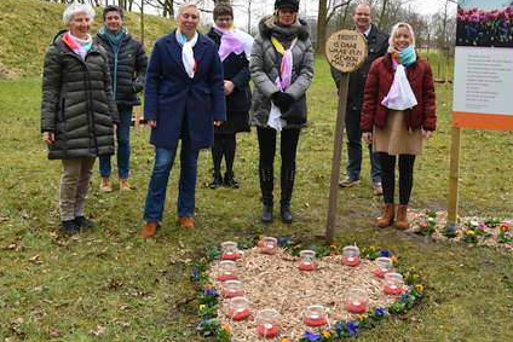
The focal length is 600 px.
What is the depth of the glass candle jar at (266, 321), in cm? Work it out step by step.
Opposite edges: (267, 308), (267, 338)
Real span ≈ 18.8 cm
Span in pixels = 338 - 308 = 30 px
Distance = focal length · real span / span in pixels = 600 · 18.8 / 30 = 376.0 cm
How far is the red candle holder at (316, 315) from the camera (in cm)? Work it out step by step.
Opposite edges: (302, 318), (328, 318)
Real span ≈ 16.5 cm
Span in pixels = 328 - 302 = 26 px
Distance = focal length · real span / span in pixels = 600 · 16.5 / 26 = 380.8 cm
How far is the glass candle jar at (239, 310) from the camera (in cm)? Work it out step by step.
Opposite edges: (225, 310), (250, 310)
Real span ≈ 16.9 cm
Span in pixels = 250 - 225 = 25 px
Distance = focal length · real span / span in pixels = 600 · 16.9 / 25 = 405.6 cm
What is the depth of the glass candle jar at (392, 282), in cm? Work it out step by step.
Opposite edges: (393, 272), (393, 295)
Real span ≈ 17.8 cm
Span in pixels = 295 - 272 = 23 px
Distance = focal length · real span / span in pixels = 600 · 17.8 / 23 = 464.3 cm
